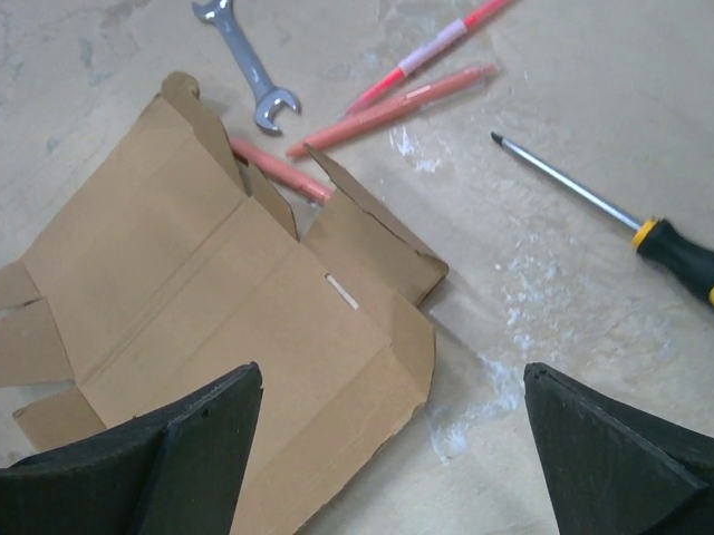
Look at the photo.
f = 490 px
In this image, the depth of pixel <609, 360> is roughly 22 cm.
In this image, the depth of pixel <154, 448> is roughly 8 cm.
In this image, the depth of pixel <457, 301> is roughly 26 cm.
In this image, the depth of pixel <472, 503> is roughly 23 cm.
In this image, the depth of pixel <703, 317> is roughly 21 cm.
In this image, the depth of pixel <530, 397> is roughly 14 cm.
